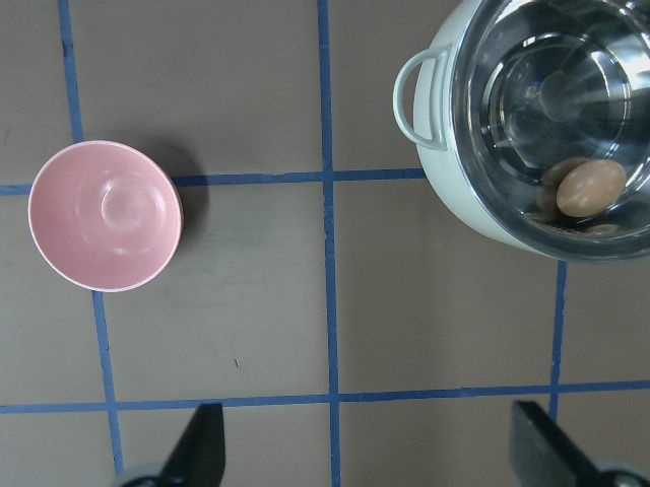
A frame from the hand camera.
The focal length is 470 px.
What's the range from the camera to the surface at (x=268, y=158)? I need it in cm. Approximately 46.3 cm.
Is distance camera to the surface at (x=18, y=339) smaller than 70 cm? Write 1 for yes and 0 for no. 1
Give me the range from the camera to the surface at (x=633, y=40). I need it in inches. About 15.6 in from the camera.
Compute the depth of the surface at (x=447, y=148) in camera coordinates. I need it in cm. The surface at (x=447, y=148) sits about 34.1 cm away.
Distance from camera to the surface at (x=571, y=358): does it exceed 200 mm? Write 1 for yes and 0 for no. 1
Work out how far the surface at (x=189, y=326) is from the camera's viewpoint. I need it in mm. Its depth is about 493 mm.
